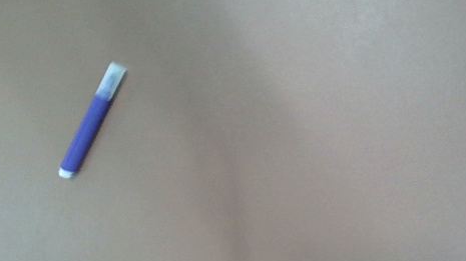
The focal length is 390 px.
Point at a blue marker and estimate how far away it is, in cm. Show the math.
Location: (91, 122)
Endpoints: (64, 177), (120, 64)
Span in the image = sqrt((120 - 64)^2 + (177 - 64)^2) = 126 px
Actual span: about 13.4 cm
Depth = focal length * actual span / span in the image = 390 * 13.4 / 126 = 41.5 cm
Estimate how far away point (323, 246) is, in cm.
34.9
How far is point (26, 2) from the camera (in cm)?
42.1
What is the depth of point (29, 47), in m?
0.423
